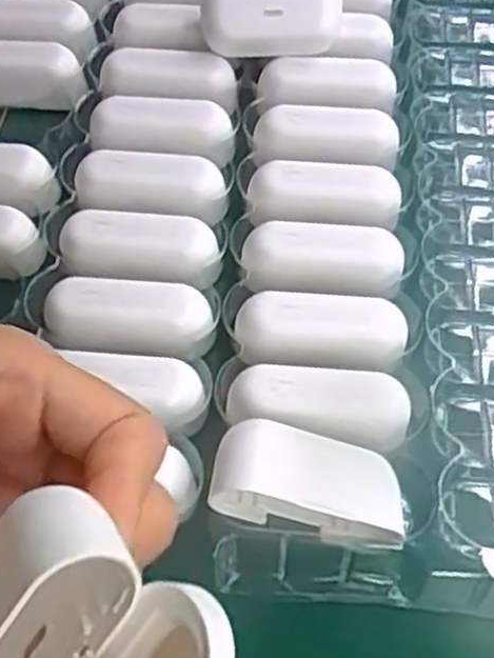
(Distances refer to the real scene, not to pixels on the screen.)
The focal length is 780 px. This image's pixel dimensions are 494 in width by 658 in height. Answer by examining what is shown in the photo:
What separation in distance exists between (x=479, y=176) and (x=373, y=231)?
75 millimetres

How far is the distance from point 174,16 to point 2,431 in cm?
23.7

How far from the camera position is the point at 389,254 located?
303 millimetres

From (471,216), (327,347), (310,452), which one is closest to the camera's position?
(310,452)

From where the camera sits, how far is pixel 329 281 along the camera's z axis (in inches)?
11.80

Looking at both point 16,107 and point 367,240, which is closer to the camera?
point 367,240

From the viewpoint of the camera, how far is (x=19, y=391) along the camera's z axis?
19.5 cm

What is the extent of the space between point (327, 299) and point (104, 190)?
0.103m

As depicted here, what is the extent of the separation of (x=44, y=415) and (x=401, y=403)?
0.134 m

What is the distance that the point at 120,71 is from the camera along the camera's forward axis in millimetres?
344

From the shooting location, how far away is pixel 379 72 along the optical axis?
0.343m

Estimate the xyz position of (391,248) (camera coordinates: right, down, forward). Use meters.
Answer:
(0.056, -0.032, 0.304)

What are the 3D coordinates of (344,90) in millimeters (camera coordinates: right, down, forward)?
(44, -107, 337)

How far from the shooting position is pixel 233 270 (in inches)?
11.85

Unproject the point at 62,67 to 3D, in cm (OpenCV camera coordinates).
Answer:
(-8.6, -12.2, 34.7)

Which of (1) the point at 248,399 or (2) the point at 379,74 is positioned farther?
(2) the point at 379,74

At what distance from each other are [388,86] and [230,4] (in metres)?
0.082

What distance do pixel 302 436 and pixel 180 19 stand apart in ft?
0.693

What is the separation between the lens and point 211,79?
1.121ft

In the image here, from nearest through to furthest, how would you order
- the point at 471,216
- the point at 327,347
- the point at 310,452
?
the point at 310,452
the point at 327,347
the point at 471,216

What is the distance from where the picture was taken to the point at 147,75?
1.125 feet

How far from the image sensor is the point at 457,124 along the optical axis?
36.2 cm
